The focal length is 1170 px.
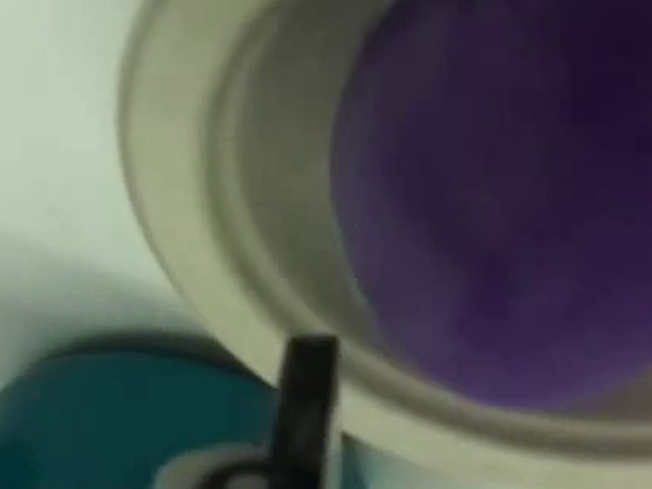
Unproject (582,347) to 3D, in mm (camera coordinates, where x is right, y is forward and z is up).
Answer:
(34, 155, -14)

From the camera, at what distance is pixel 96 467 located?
0.862 ft

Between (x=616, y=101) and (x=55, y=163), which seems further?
(x=55, y=163)

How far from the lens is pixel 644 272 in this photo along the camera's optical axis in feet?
0.495

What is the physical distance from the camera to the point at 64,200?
0.855ft

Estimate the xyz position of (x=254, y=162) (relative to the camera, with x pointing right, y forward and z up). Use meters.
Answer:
(-0.012, 0.200, 0.014)

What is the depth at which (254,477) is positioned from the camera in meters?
0.119

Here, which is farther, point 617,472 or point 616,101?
point 617,472

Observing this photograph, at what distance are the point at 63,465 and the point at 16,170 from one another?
0.066 meters

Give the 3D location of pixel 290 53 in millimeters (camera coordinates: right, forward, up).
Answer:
(-5, 185, 30)

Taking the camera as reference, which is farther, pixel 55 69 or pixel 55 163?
pixel 55 163

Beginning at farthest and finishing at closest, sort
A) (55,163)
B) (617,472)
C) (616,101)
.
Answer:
1. (55,163)
2. (617,472)
3. (616,101)

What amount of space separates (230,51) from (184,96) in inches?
0.49

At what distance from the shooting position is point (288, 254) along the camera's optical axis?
21.2 cm

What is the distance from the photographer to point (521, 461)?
227 mm

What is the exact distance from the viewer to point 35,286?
287 mm

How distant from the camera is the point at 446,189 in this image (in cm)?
15.5

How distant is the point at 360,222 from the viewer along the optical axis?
0.555 feet

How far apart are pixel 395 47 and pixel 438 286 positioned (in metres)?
0.035

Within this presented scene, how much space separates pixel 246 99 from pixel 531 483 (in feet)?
0.329

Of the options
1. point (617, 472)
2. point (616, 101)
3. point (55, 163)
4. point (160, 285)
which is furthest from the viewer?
point (160, 285)

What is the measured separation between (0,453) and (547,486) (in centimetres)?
12.7

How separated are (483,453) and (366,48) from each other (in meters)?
0.091
